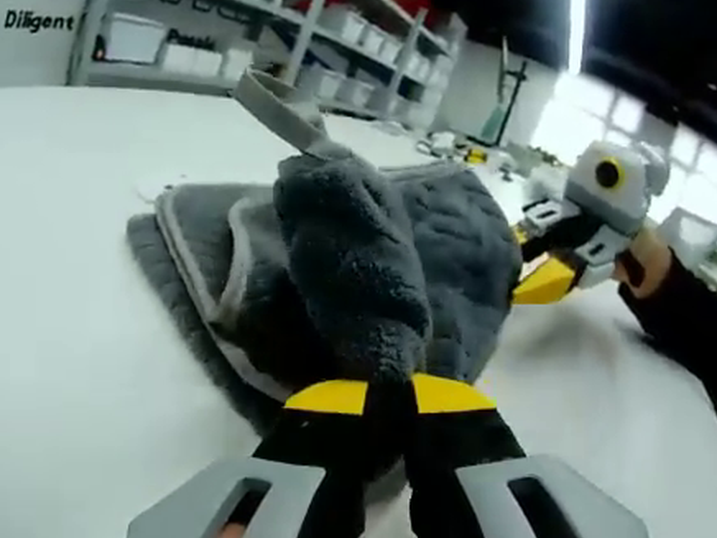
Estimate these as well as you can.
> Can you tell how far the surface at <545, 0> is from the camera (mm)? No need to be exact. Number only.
2763
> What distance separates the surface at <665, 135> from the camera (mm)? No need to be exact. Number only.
3638
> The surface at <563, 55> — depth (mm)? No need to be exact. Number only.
4009
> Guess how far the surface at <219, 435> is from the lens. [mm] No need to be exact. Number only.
125
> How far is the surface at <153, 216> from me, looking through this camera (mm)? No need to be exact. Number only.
222
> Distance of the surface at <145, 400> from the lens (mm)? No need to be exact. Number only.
122
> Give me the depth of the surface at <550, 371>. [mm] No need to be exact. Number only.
235
